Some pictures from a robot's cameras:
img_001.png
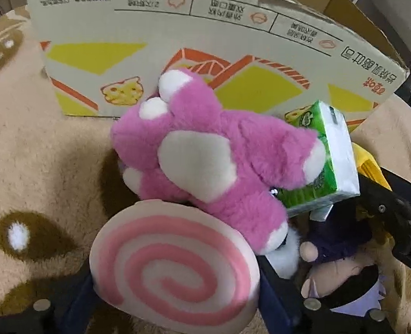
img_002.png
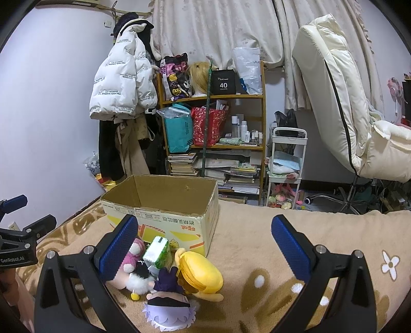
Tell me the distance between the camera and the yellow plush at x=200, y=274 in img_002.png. It's 20.1 cm away.
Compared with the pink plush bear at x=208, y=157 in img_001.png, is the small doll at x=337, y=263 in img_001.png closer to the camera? no
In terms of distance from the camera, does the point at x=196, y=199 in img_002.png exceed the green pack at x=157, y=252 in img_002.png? yes
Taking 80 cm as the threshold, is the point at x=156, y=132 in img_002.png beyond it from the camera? yes
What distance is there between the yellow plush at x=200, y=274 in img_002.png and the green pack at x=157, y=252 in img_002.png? About 8.0 cm apart.
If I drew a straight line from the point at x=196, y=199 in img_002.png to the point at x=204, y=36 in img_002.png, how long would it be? 122.8 cm
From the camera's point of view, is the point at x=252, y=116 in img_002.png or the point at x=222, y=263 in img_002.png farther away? The point at x=252, y=116 in img_002.png is deeper.
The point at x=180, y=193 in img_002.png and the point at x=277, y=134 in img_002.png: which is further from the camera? The point at x=277, y=134 in img_002.png is further.
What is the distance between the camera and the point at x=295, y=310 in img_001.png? Roughly 7.0 cm from the viewpoint.
